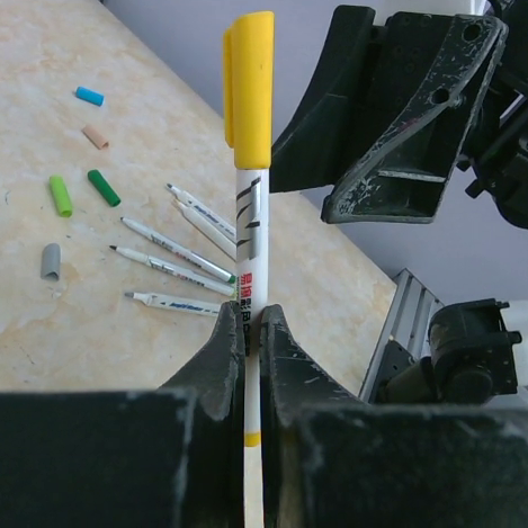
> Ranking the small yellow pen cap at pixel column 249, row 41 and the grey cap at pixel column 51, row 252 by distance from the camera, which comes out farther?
The grey cap sits farther back.
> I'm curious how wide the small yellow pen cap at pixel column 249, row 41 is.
Maybe 1.3 cm.
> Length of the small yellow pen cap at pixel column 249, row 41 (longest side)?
I'd say 4.0 cm.
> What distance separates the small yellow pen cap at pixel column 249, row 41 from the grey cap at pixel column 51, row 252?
It comes to 28.5 cm.
